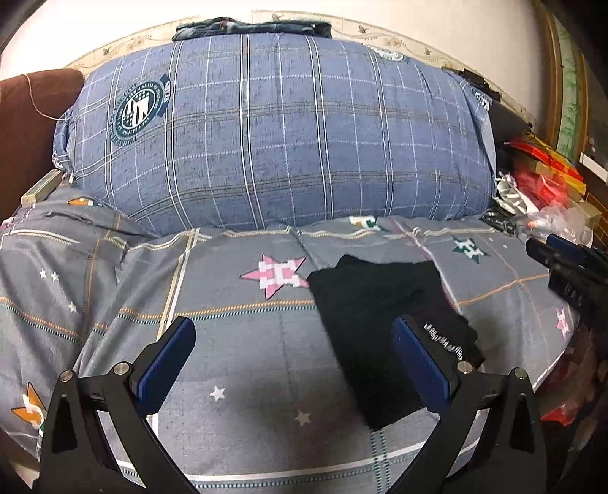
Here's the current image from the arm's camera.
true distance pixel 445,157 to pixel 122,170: 77.1 cm
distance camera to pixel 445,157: 48.9 cm
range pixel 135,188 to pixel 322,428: 50.1 cm
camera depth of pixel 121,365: 6.3 cm
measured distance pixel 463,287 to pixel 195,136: 54.9 cm
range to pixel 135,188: 38.7 cm
